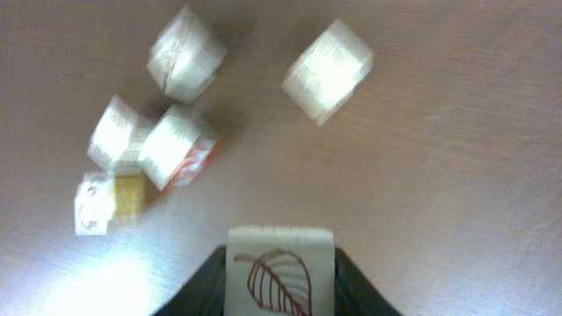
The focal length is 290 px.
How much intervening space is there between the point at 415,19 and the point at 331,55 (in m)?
0.066

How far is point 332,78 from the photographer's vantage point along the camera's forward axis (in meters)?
0.163

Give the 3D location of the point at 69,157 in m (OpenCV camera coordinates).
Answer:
(-0.191, 0.000, 0.259)

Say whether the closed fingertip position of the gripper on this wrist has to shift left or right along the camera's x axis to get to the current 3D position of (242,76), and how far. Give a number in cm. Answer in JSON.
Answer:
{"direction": "left", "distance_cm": 2.6}

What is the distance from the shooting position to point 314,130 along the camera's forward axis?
0.196 metres

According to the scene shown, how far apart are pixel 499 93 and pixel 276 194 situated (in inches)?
5.93

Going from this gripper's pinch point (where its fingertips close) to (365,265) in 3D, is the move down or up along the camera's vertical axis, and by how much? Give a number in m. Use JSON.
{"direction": "down", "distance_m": 0.035}

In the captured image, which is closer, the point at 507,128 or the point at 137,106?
the point at 507,128

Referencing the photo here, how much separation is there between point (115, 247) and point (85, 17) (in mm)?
212

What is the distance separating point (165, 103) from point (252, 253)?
0.605 feet

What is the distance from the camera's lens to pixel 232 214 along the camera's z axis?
21.0 cm

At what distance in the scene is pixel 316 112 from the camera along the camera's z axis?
0.641ft

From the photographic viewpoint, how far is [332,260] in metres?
0.084

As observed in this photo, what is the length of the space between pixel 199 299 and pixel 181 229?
172 millimetres

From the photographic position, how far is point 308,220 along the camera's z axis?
0.636ft

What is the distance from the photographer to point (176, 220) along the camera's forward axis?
22.3 cm

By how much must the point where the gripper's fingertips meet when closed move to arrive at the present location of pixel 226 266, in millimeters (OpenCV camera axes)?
(-15, -4, -15)

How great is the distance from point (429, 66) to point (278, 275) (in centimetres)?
16.2

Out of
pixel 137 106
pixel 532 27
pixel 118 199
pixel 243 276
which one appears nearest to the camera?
pixel 243 276

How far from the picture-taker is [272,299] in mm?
81

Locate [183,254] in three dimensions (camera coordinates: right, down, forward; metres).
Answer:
(-0.074, 0.075, 0.220)

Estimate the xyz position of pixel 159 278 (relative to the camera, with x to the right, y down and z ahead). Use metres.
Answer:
(-0.095, 0.097, 0.225)

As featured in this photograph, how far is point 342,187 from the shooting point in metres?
0.189

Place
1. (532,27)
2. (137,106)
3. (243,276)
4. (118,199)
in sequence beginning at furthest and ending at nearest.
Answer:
(137,106), (118,199), (532,27), (243,276)

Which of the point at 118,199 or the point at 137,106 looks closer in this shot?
the point at 118,199

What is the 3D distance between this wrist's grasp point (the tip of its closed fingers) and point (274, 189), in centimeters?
10.8

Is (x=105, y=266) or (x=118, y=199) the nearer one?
(x=118, y=199)
